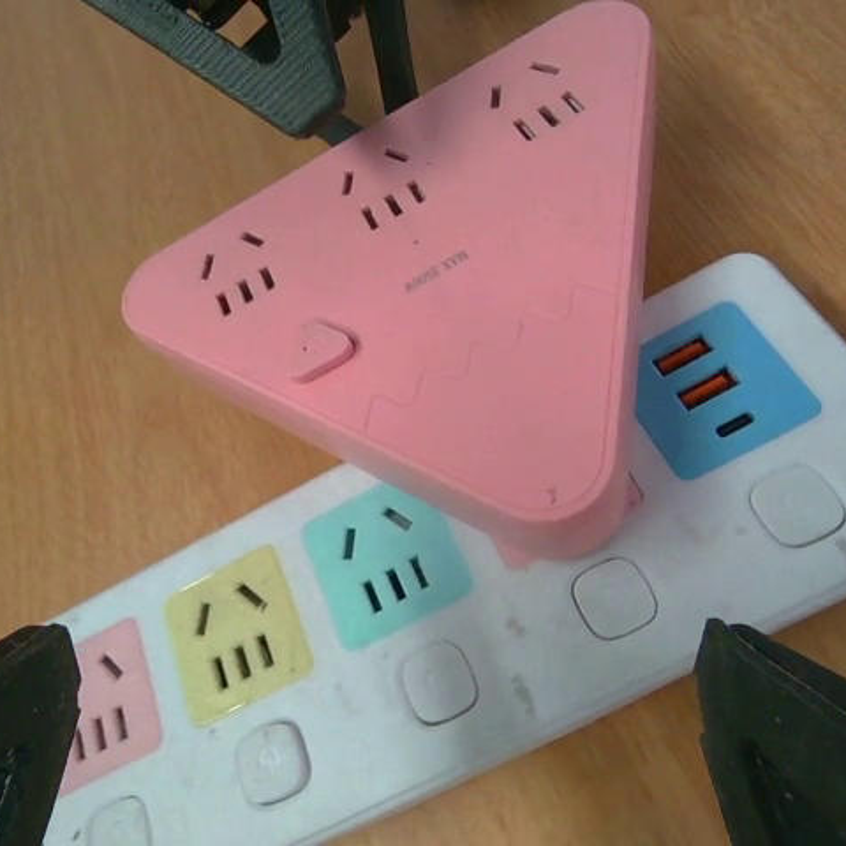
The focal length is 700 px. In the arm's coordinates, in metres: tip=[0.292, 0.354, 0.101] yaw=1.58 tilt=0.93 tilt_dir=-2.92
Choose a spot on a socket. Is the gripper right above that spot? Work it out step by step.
Socket: at (240, 647)
Going straight down, the gripper lands at: (464, 694)
Offset right in the picture ≈ -0.055 m
Offset up in the picture ≈ 0.012 m
Picture right, in the arm's axes = (cos(yaw), sin(yaw)) = (cos(1.58), sin(1.58)) = (-0.009, 1.000)
Picture up, in the arm's axes = (-sin(yaw), cos(yaw)) = (-1.000, -0.009)
Move = offset right × picture right + offset up × picture up = -0.055 × (-0.009, 1.000) + 0.012 × (-1.000, -0.009) = (-0.012, -0.055) m
New position = tip + move = (0.292, 0.354) + (-0.012, -0.055) = (0.280, 0.299) m
Distance to move = √((-0.012)² + (-0.055)²) = 0.056 m
Lined up (within 0.02 m)? 0.056 ≥ 0.02, so no
